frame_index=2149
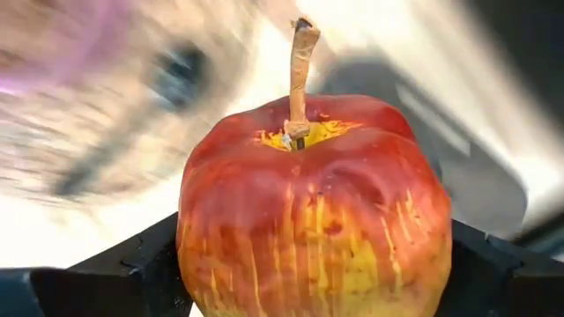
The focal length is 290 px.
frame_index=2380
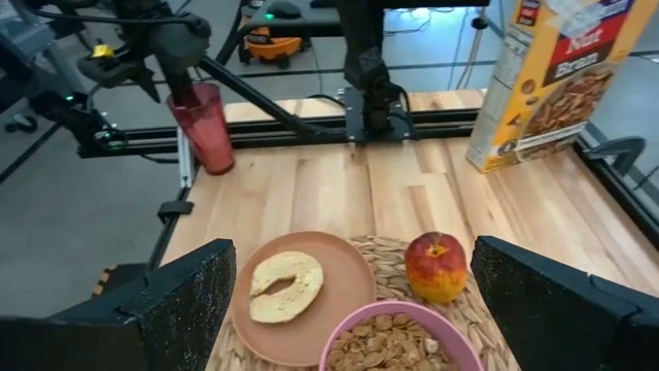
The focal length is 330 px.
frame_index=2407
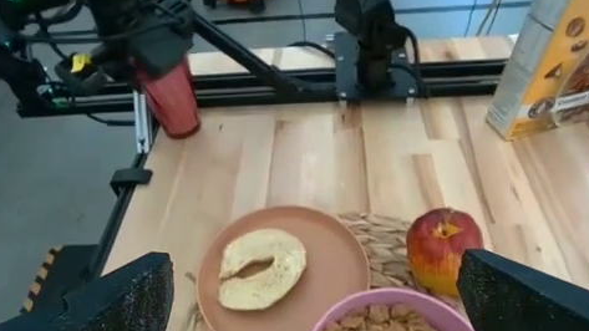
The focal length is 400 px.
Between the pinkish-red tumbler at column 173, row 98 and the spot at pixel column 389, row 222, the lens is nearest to the spot at pixel column 389, row 222.
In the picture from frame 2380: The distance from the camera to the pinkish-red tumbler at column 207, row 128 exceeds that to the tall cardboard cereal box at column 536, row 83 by 0.10 metres.
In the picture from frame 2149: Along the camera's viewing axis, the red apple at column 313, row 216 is 0.06 metres out.
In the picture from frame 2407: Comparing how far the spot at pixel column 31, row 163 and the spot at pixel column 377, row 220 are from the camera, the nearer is the spot at pixel column 377, row 220.
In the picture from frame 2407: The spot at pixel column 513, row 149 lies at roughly 0.58 metres from the camera.
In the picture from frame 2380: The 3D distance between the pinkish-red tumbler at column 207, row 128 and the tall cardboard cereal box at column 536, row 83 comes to 0.53 metres.
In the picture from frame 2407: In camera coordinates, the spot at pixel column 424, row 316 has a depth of 0.35 metres.
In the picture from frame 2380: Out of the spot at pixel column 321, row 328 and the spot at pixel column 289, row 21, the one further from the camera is the spot at pixel column 289, row 21.
